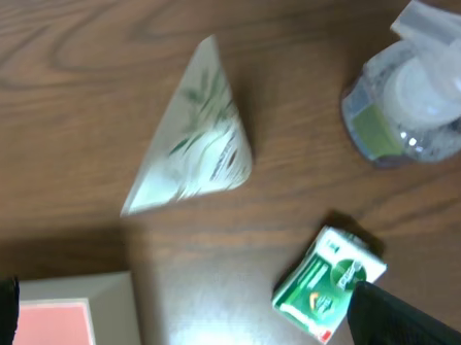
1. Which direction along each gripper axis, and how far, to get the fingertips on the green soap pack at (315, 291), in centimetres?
It's 11.3 cm to the right, 13.2 cm down and 15.0 cm forward in the gripper's frame.
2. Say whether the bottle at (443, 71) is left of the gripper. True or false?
False.
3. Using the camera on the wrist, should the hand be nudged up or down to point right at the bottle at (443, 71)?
Shift up.
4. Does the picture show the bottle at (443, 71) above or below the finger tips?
In the picture, the bottle at (443, 71) is above the finger tips.
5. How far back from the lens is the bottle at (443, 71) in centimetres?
Around 15.1 cm.
